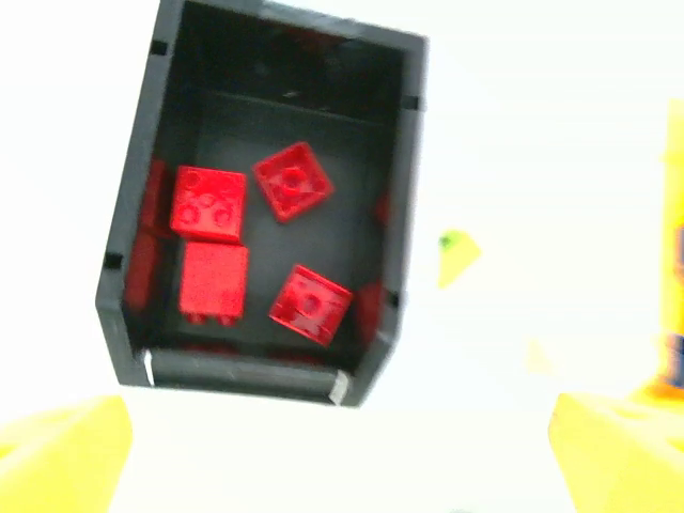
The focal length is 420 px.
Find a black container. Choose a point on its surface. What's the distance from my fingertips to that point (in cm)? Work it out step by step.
Where the fingertips would meet: at (339, 416), depth ≈ 9.3 cm
Black container: at (403, 182), depth ≈ 18.4 cm
Forward = object depth − fingertip depth = 18.4 − 9.3 = 9.1 cm
Right of the fingertips ≈ 2.9 cm
Down from the fingertips ≈ -6.8 cm
Total distance = √(forward² + right² + down²) = √(9.1² + 2.9² + (-6.8)²) = 11.7 cm
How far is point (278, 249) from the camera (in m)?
0.25
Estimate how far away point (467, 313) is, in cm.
26.3
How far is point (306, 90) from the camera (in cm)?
23.7
